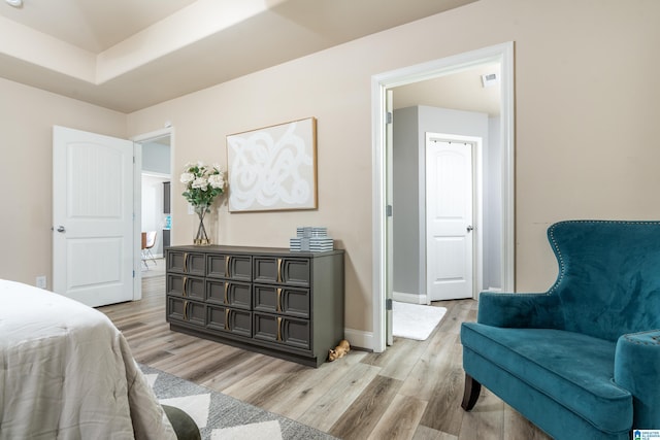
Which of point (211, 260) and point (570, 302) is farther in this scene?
point (211, 260)

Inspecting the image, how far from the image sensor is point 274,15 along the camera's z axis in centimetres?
220

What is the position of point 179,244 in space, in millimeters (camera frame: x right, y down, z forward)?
(-1696, 280, 3584)

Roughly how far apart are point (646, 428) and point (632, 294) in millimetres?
679

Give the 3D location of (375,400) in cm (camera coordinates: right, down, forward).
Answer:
(25, 99, 174)

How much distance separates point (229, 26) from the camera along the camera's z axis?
91.0 inches

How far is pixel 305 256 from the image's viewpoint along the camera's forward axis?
218 cm

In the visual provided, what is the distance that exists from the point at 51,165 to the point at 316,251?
132 inches

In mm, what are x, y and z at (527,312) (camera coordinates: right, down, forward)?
(992, 466, 1594)

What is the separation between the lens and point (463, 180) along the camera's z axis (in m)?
4.20

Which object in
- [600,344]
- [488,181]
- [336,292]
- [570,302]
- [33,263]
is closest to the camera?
[600,344]

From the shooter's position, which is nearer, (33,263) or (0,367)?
(0,367)

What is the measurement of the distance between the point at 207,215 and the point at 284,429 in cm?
240

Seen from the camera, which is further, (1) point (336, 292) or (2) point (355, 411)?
(1) point (336, 292)

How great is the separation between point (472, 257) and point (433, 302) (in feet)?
2.68

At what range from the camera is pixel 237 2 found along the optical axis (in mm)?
2264

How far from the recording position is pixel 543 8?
1884 mm

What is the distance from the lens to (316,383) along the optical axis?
1.94 m

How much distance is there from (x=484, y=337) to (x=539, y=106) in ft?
4.59

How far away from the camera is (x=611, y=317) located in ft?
4.78

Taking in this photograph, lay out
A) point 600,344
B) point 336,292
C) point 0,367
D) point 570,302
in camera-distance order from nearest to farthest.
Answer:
point 0,367
point 600,344
point 570,302
point 336,292

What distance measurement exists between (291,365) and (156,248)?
787 centimetres

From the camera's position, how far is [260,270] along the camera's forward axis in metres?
2.39
